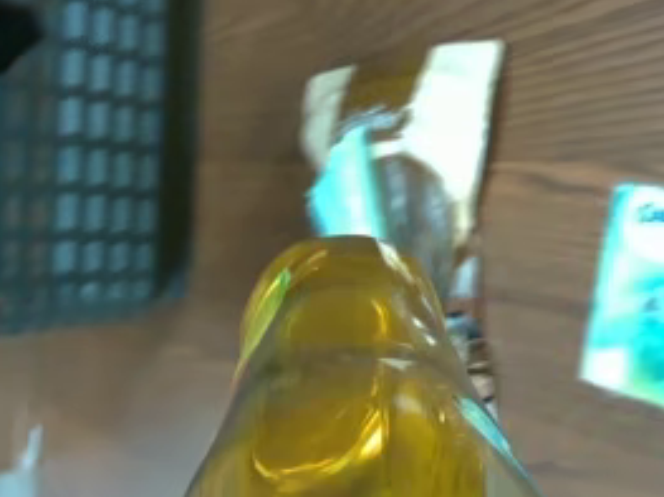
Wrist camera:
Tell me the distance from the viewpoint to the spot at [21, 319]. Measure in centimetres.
62.8 centimetres
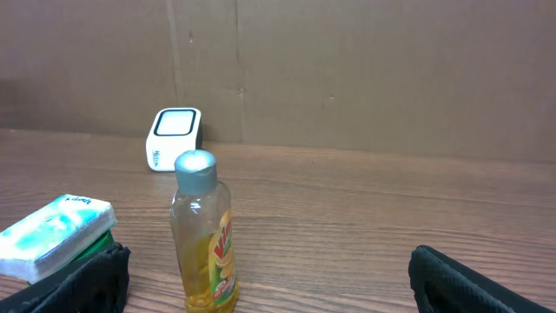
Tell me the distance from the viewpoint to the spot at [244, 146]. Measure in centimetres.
63.5 centimetres
